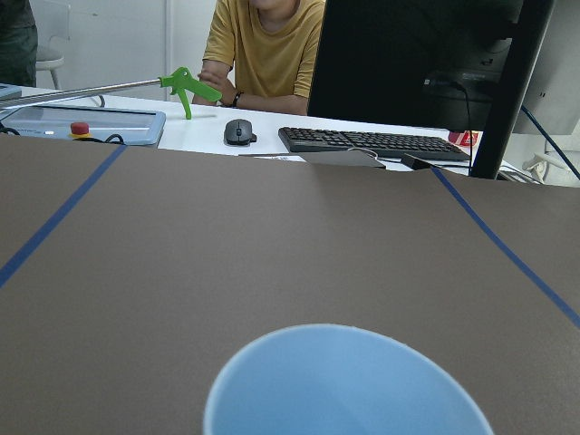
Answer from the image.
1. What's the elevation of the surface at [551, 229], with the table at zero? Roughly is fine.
0 centimeters.
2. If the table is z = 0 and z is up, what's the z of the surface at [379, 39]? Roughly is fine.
16 centimeters.
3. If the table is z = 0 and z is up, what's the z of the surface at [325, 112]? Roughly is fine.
5 centimeters.
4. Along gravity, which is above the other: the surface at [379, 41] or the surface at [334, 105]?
The surface at [379, 41].
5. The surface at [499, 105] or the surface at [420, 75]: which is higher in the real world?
The surface at [420, 75].
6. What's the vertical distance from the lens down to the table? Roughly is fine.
18 centimeters.
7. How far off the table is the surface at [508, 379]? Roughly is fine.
0 centimeters.
